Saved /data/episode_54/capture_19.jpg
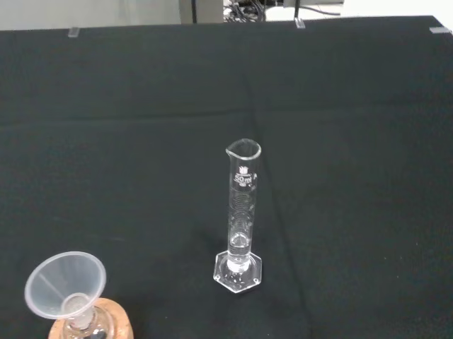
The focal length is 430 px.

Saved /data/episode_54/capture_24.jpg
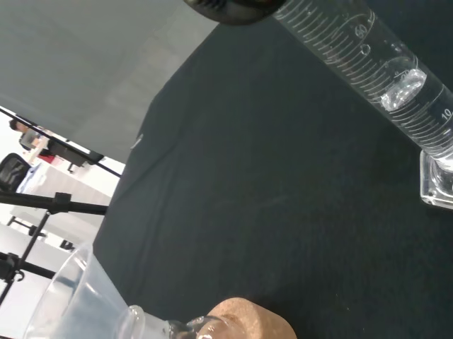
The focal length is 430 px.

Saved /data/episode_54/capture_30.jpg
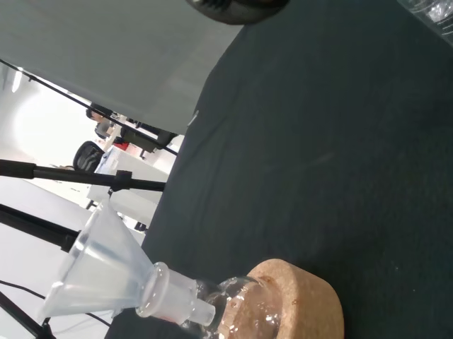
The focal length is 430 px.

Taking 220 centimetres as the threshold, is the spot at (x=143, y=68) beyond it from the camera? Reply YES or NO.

NO

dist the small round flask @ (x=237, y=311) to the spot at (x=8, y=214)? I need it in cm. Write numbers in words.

seventy-nine centimetres

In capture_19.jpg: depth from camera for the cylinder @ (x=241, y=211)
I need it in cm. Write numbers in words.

forty-two centimetres

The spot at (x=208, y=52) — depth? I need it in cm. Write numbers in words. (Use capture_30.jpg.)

one hundred two centimetres

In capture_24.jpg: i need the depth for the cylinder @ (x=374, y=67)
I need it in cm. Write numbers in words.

seventeen centimetres

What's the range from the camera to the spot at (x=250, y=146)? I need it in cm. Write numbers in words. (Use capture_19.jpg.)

thirty-nine centimetres

